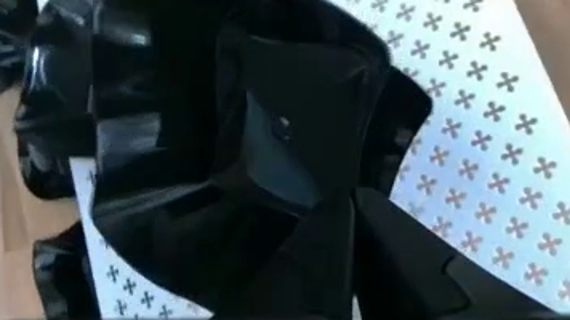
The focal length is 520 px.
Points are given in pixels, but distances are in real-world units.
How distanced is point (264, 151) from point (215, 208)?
0.069ft

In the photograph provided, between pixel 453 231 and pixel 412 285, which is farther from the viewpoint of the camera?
pixel 453 231

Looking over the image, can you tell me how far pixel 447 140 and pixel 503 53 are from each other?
1.43 inches

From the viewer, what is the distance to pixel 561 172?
0.555ft

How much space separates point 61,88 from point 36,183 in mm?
229

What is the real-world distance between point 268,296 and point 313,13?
2.94 inches

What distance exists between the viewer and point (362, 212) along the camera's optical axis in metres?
0.090

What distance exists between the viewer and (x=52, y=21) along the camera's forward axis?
9.25 inches

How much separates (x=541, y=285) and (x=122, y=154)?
0.139m

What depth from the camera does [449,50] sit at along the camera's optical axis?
0.610 ft

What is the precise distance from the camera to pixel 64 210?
0.452 m

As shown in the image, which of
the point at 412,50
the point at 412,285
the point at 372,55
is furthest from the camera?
the point at 412,50

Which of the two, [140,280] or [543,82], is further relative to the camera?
[140,280]

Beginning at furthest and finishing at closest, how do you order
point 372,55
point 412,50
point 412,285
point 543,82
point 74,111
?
point 74,111
point 412,50
point 543,82
point 372,55
point 412,285

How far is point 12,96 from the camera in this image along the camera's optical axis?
48.8cm

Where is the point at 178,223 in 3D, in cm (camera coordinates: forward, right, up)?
(13.7, -2.7, -1.6)

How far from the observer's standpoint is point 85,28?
0.231 meters

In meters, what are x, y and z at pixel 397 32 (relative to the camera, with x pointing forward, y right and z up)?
(0.195, 0.044, 0.049)

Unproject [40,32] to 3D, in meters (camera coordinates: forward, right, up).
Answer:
(0.237, -0.112, 0.059)

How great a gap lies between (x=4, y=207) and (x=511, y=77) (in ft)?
1.514

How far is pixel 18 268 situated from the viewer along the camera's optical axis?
47.5 centimetres

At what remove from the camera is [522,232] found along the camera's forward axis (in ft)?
0.571

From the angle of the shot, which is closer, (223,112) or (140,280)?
(223,112)
